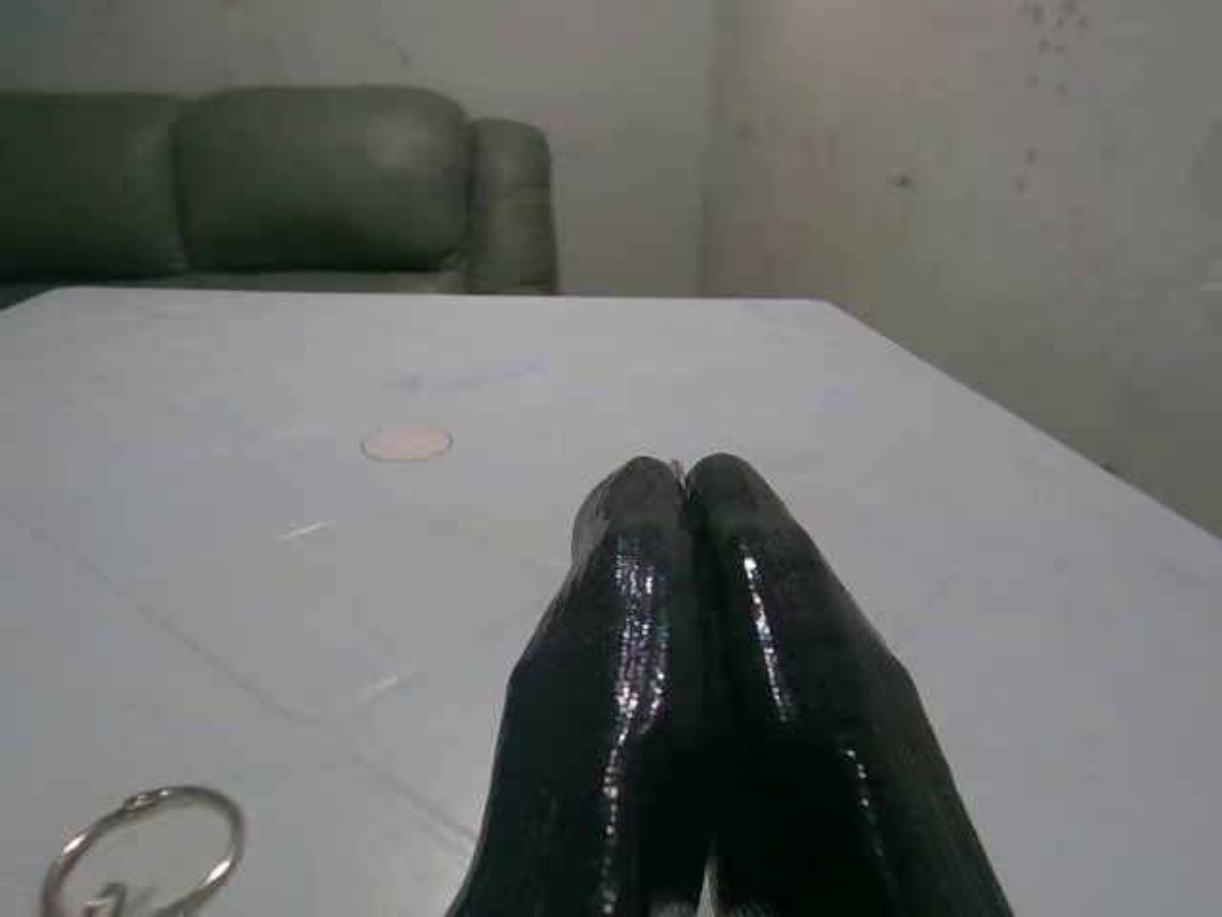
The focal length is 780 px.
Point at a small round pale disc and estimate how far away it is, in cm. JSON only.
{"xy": [409, 444], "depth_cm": 44.3}
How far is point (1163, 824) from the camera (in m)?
0.210
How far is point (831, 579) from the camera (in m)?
0.073
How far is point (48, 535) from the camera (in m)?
0.341
